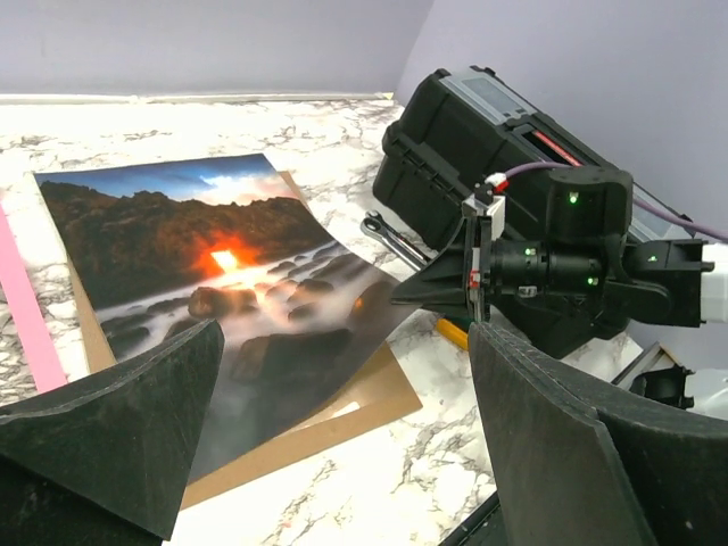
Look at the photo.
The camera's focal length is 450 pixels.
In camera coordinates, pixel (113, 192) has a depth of 537 mm.
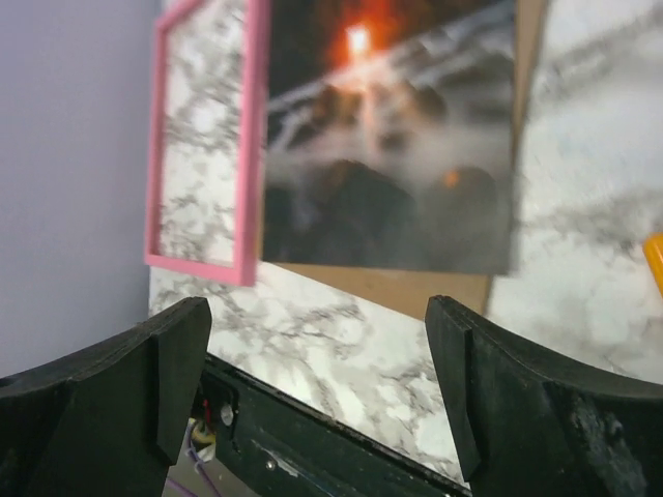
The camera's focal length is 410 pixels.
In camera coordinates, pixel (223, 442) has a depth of 559 mm.
